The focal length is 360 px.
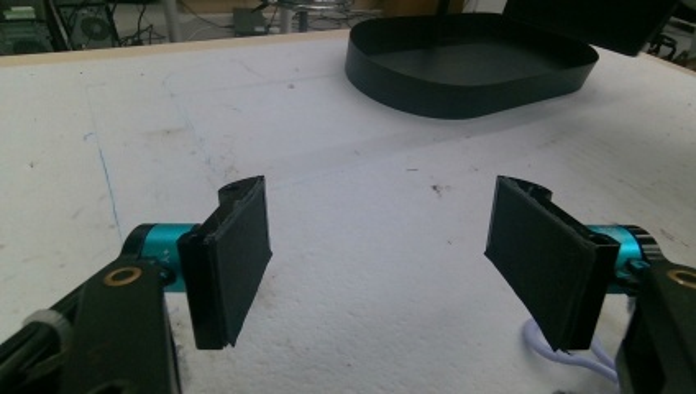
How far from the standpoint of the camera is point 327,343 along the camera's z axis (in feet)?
0.471

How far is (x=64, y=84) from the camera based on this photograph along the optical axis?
26.1cm

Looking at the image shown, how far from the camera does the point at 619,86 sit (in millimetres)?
402

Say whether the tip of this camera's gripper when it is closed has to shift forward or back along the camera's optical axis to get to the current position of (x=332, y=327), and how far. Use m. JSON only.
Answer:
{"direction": "forward", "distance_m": 0.035}

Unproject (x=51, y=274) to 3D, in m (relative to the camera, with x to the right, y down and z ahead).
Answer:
(-0.126, 0.033, 0.150)

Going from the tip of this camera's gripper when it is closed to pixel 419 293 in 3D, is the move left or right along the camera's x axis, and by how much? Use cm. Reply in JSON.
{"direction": "right", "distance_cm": 2.4}

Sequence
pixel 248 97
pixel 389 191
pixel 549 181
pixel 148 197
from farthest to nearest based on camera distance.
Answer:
pixel 248 97 → pixel 549 181 → pixel 389 191 → pixel 148 197

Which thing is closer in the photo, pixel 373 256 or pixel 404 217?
pixel 373 256

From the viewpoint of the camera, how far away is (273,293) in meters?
0.157

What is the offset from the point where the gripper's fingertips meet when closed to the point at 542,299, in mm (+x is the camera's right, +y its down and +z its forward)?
(36, 17, -30)

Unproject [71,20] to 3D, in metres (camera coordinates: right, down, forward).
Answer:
(-0.939, -0.600, 1.200)

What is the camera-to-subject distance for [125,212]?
0.590ft

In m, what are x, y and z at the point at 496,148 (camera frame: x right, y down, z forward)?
(0.112, -0.037, 0.269)

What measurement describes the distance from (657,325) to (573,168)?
0.774ft

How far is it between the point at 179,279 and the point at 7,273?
0.128m

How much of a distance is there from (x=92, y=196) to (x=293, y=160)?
0.110 meters

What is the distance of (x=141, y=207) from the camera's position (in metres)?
0.184

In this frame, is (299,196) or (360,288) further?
(299,196)

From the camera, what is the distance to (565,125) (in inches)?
12.26

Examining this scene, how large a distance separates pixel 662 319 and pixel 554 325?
0.022 meters

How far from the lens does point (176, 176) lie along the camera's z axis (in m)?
0.204

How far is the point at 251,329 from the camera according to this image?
0.144m

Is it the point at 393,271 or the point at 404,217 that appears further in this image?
the point at 404,217

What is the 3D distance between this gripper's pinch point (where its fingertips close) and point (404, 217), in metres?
0.091

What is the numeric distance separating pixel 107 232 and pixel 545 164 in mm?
278

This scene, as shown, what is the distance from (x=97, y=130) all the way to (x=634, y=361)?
0.276 meters

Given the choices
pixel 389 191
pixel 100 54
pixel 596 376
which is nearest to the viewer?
pixel 596 376
